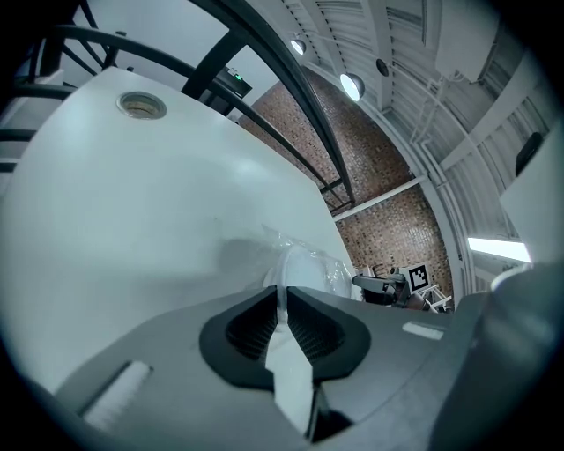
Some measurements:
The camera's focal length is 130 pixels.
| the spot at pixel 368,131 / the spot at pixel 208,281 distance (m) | 3.80 |
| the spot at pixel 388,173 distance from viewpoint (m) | 2.29 |
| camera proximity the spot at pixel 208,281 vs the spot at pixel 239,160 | spot at pixel 208,281 |
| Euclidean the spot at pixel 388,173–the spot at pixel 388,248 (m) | 1.58 |
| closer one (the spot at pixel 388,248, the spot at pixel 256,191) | spot at pixel 256,191 |
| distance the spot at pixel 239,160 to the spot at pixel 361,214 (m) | 2.95 |
